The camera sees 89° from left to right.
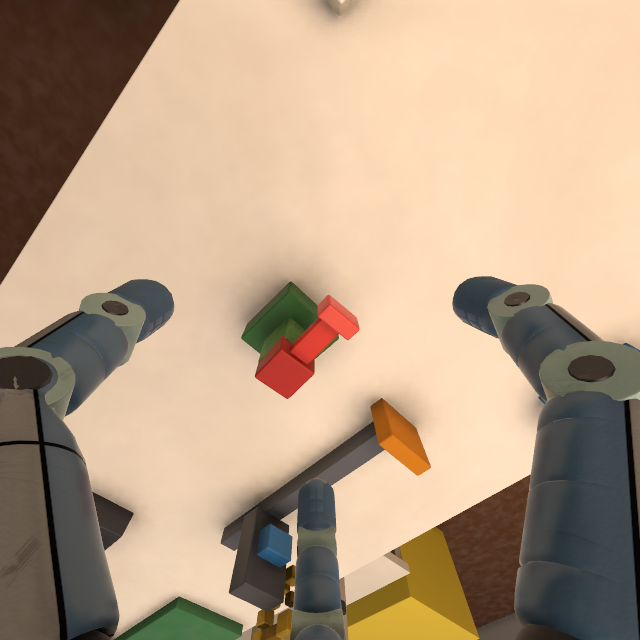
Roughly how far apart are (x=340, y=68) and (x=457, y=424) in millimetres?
402

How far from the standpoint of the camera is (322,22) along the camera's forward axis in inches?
9.54

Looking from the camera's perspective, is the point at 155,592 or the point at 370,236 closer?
the point at 370,236

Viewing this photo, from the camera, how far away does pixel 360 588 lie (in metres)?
1.124

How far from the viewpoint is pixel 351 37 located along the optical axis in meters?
0.246

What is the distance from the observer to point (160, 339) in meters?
0.356

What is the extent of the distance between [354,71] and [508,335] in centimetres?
26.2

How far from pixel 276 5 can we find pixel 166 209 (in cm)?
18.1

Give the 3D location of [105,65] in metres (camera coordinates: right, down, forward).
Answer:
(-0.552, -0.655, 0.829)

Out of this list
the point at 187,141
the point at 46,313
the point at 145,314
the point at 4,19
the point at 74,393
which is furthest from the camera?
the point at 4,19

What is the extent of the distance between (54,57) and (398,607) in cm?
200.7

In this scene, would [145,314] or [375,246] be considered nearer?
[145,314]

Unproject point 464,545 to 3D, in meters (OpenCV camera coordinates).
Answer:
(0.773, 1.206, 1.723)

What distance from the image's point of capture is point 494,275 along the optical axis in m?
0.329

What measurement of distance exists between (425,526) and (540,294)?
536 millimetres

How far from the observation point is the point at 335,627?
4.22 inches

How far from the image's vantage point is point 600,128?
274 millimetres

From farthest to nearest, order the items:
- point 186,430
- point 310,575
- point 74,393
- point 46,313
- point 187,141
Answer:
point 186,430 → point 46,313 → point 187,141 → point 310,575 → point 74,393

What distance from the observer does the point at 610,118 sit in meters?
0.271

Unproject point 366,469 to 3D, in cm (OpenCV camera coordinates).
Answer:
(6.4, 20.7, 44.7)

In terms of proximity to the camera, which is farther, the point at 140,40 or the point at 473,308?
the point at 140,40

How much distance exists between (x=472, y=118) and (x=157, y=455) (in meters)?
0.517

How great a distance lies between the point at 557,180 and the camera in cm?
29.1
